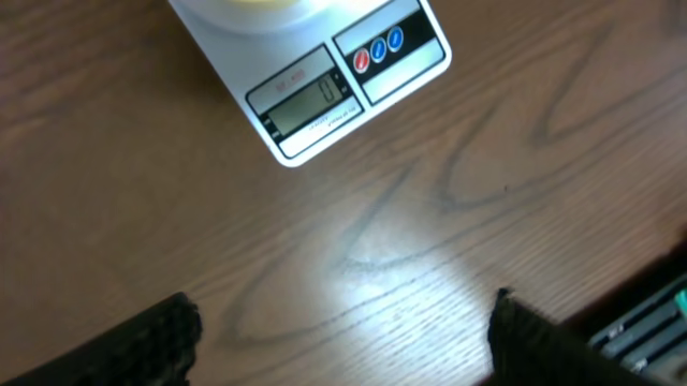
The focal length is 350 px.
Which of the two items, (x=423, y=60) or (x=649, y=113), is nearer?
(x=423, y=60)

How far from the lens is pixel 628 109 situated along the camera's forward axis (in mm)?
288

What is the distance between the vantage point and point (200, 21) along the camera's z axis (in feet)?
0.75

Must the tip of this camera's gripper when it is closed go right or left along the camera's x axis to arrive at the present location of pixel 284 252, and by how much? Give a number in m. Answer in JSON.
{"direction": "left", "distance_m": 0.048}

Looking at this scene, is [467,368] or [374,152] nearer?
[374,152]

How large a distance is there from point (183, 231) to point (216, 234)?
25 mm

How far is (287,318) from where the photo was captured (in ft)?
0.93

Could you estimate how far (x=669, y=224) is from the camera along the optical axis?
30.1 cm

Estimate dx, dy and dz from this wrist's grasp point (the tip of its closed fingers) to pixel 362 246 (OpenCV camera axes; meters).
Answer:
(0.014, 0.009, 0.186)

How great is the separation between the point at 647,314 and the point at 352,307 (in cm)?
24.9

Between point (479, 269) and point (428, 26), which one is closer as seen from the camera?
point (428, 26)

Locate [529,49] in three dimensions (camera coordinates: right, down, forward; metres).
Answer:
(0.146, -0.114, 0.275)

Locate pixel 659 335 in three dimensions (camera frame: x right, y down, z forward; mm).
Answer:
(267, 122, 295)

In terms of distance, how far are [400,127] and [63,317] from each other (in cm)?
30.1

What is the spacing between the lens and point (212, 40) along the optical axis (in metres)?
0.23

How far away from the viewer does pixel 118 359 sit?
0.215 ft

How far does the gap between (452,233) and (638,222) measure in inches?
6.55

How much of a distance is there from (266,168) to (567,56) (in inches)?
10.10

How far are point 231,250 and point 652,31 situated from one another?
38.3 centimetres

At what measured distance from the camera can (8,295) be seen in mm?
262

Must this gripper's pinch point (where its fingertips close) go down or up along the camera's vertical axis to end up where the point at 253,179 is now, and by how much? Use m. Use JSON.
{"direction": "up", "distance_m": 0.044}

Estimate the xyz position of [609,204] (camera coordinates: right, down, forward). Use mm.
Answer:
(224, 10, 295)

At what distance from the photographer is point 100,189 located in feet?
0.85

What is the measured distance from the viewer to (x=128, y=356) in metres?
0.07

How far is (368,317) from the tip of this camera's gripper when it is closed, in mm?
206
